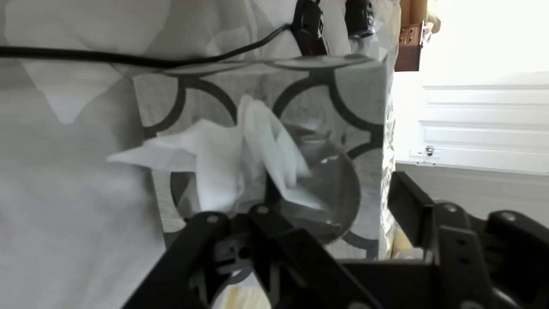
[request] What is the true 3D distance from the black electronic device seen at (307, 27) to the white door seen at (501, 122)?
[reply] It comes to 201.8 centimeters.
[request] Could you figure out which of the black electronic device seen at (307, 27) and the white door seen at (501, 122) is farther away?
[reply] Probably the white door.
